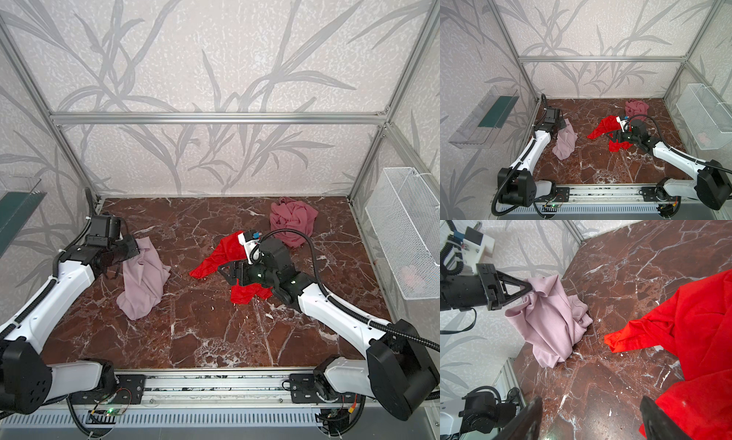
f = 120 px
camera range to the bright red cloth located at 713,334 (centimeters):
18.6
sideways offset of the bright red cloth located at 713,334 from fingertips (centimeters):
18.9 to the right
